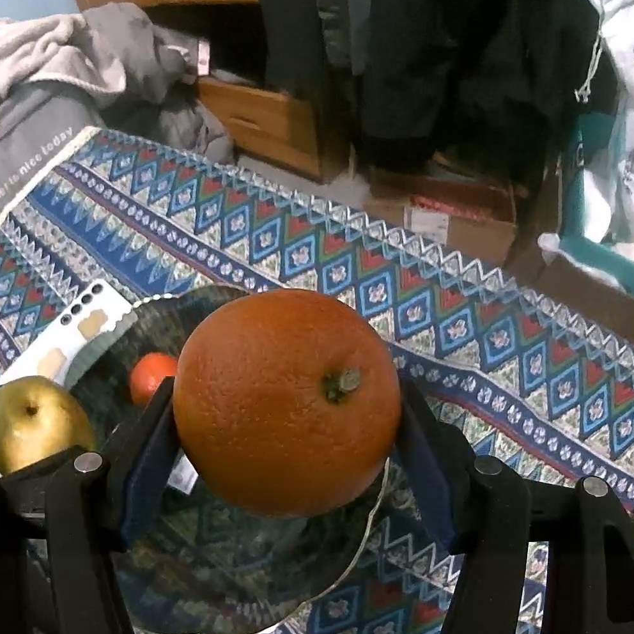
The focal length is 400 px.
Determine the physical width of the round pebbled orange.

5.7 centimetres

What depth would a depth sensor at the camera report for the round pebbled orange?

8.1 centimetres

